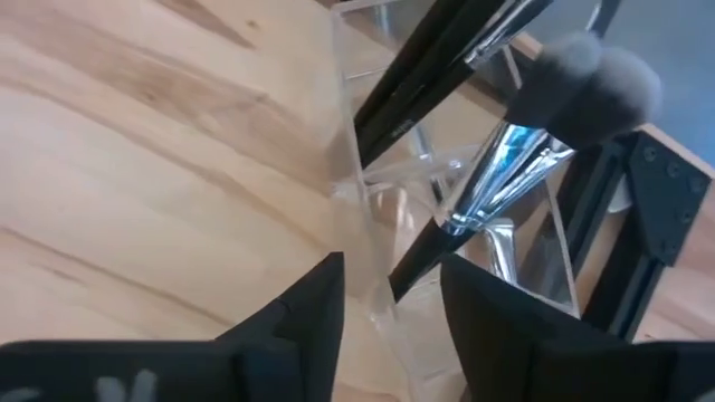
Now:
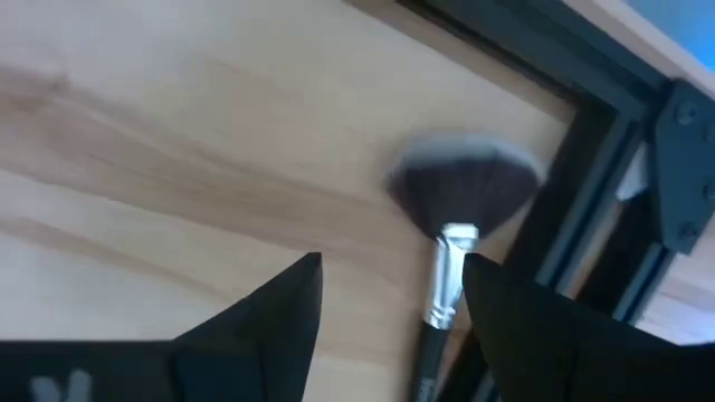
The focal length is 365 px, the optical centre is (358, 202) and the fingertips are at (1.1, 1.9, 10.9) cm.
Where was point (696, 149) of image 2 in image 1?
[662, 181]
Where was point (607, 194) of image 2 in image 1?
[600, 208]
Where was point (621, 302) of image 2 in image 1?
[621, 303]
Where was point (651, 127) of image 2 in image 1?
[627, 162]
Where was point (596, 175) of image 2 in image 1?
[591, 193]
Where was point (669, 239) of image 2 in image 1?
[654, 251]
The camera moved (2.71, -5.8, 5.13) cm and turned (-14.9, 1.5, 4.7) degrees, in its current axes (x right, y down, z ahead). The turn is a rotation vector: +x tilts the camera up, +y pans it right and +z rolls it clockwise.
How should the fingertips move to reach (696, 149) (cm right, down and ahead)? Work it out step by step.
Same point in image 1: (662, 181)
Lens distortion: small
Without the rotation = (662, 181) rotated by (14.9, -1.5, -4.7) degrees = (657, 58)
Disparity in y = 58 - 149 = -91 px
Pixels from centre = 58 - 202 = -144 px
Depth = (focal length * move down - pixels from centre * move ahead) / disparity = (365 * (-5.8) - (-144) * 5.13) / (-91) = (-2117 - (-738.72)) / (-91) = -1378.28 / (-91) = 15.1 cm
Right of the camera ≈ 14.2 cm
Down from the camera ≈ -2.3 cm
From the fingertips = (right, down, depth) - fingertips = (14.2, -2.3, 15.1) - (1.1, 1.9, 10.9) = (13.1, -4.2, 4.2) cm
Would closing now pinch that exact spot? no
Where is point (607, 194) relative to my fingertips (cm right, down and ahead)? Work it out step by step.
Same point in image 1: (600, 208)
Lens distortion: small
Without the rotation = (600, 208) rotated by (14.9, -1.5, -4.7) degrees = (591, 92)
Disparity in y = 92 - 194 = -102 px
Pixels from centre = 92 - 202 = -110 px
Depth = (focal length * move down - pixels from centre * move ahead) / disparity = (365 * (-5.8) - (-110) * 5.13) / (-102) = (-2117 - (-564.3)) / (-102) = -1552.7 / (-102) = 15.2 cm
Right of the camera ≈ 10.5 cm
Down from the camera ≈ -0.3 cm
From the fingertips = (right, down, depth) - fingertips = (10.5, -0.3, 15.2) - (1.1, 1.9, 10.9) = (9.4, -2.2, 4.3) cm
Would closing now pinch that exact spot? no
